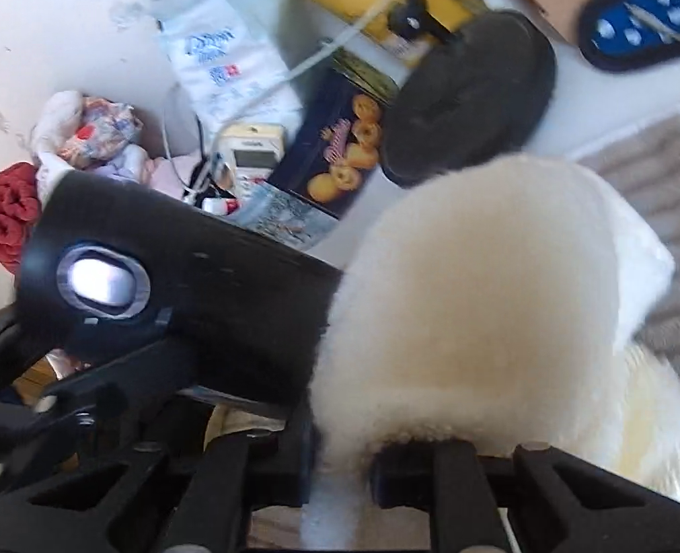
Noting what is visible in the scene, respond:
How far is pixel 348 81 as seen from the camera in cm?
43.0

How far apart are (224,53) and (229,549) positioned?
1.193ft

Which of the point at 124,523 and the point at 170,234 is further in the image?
the point at 170,234

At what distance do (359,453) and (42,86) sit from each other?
81.5 cm

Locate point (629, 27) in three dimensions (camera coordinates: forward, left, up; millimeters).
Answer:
(231, -169, 148)

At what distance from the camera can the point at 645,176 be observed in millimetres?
207

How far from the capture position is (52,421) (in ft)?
0.39

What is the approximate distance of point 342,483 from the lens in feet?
0.34

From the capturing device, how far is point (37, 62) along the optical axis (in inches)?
24.09

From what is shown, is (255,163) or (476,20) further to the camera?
(255,163)

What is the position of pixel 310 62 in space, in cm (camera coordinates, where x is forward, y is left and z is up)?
(36.4, 2.3, 16.6)

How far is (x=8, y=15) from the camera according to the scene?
526 millimetres

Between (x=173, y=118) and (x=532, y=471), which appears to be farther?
(x=173, y=118)

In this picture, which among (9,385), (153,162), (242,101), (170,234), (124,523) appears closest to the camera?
(124,523)

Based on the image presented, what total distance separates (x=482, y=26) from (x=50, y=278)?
34.0cm

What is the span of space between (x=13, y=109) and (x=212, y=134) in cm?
57.5

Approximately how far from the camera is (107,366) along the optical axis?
0.13m

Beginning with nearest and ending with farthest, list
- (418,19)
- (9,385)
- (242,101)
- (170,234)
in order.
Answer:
(170,234) → (9,385) → (418,19) → (242,101)

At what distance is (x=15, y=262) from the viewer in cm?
62.2

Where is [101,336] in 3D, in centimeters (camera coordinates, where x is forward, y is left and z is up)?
(13.5, 7.0, -1.7)

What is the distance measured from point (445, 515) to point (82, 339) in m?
0.12

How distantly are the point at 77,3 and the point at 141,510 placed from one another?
0.66 m

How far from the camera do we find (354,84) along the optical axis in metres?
0.44
